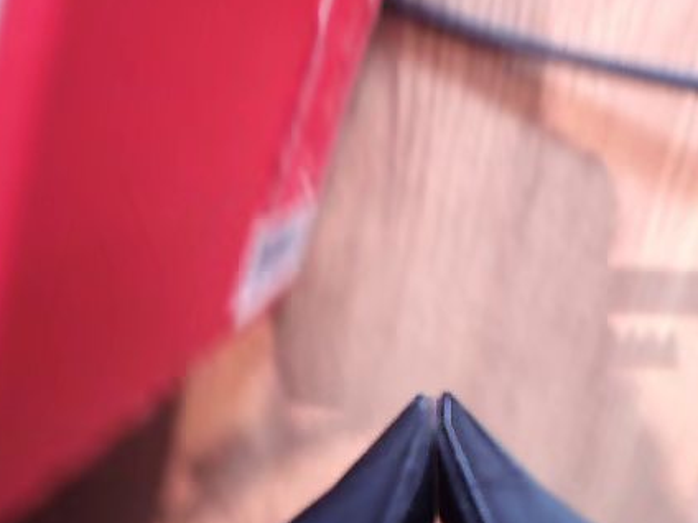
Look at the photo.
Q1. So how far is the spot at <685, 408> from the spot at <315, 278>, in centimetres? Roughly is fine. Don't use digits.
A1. ten centimetres

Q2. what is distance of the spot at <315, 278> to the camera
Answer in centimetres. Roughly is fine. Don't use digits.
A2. nineteen centimetres

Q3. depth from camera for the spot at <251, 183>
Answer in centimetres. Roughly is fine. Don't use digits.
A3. thirteen centimetres

